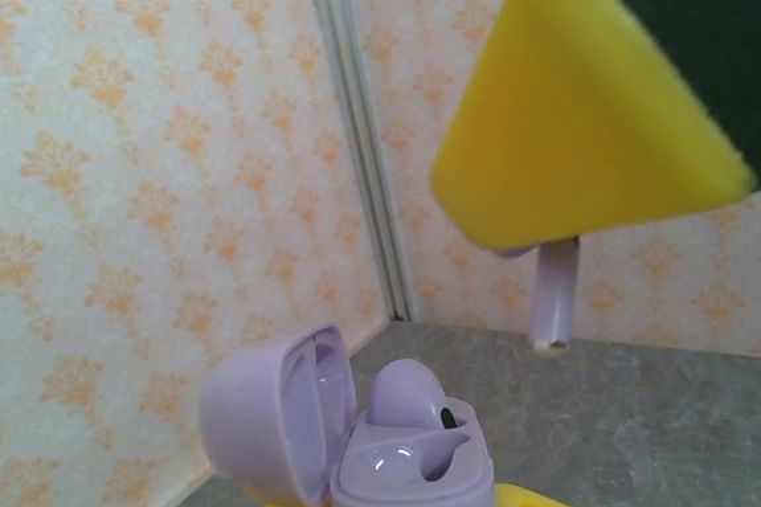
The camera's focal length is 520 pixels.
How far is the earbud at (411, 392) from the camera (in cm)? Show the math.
Real span ≈ 1.2 cm
Edge pixels: (371, 390), (445, 395)
Span in the image = √((445 - 371)² + (395 - 390)²) = 74 px
Depth = focal length × real span / span in the image = 520 × 1.2 / 74 = 8.4 cm
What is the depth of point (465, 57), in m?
0.667
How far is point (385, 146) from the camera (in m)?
0.788
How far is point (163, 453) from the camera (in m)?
0.571
